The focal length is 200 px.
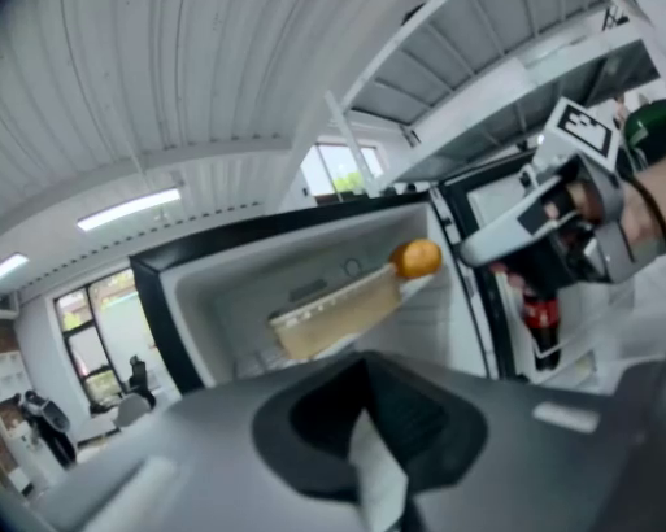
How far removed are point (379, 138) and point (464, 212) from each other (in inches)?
193.35

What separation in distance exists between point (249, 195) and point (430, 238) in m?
3.609

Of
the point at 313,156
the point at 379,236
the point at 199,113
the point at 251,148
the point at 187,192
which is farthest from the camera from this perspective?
the point at 313,156

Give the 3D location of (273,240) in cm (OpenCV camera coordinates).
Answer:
(-5.4, -2.2, 17.5)

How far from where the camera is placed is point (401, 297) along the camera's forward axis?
234 millimetres

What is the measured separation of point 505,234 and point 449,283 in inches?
9.25

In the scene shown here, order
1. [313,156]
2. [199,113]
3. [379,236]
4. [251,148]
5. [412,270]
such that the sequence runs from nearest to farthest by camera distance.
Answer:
[412,270], [379,236], [199,113], [251,148], [313,156]

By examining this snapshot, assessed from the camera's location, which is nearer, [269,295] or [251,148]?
[269,295]

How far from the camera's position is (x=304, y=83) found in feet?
4.759

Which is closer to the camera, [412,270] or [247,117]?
[412,270]

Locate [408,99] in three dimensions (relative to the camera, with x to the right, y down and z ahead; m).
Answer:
(0.368, -0.875, 0.773)

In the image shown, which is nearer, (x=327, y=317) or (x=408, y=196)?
(x=327, y=317)

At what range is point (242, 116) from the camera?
1596 millimetres

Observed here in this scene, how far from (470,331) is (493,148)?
95.7cm

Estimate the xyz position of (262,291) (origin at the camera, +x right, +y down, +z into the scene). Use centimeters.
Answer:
(-12.7, 4.6, 35.1)

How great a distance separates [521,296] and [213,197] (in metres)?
3.605

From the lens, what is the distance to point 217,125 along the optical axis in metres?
1.572

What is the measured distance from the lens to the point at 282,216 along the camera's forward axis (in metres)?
0.180

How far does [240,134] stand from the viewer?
1.832 metres

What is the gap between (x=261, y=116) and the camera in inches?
66.65

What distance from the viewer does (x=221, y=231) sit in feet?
0.499

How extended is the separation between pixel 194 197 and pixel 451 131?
3296 millimetres

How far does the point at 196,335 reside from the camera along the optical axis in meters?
0.142
